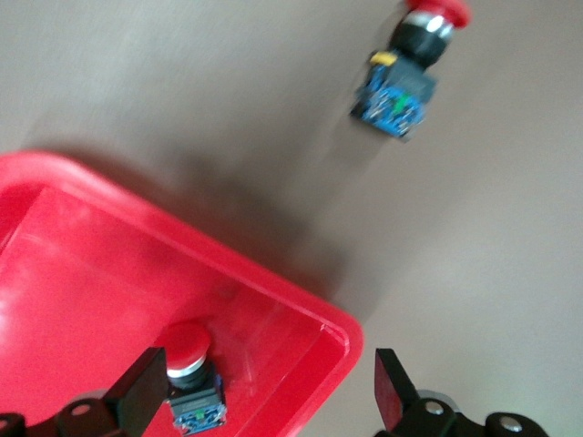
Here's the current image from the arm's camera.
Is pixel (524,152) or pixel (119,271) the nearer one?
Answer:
Pixel (119,271).
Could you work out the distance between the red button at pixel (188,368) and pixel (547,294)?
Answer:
13.3 inches.
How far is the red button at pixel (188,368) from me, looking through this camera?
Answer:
9.0 inches.
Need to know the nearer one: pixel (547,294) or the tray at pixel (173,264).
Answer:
The tray at pixel (173,264).
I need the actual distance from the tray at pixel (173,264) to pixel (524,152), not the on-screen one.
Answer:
10.9 inches.
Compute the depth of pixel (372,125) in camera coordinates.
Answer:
9.3 inches.
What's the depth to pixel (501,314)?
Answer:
13.3 inches.
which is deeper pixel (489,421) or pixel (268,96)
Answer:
Pixel (268,96).
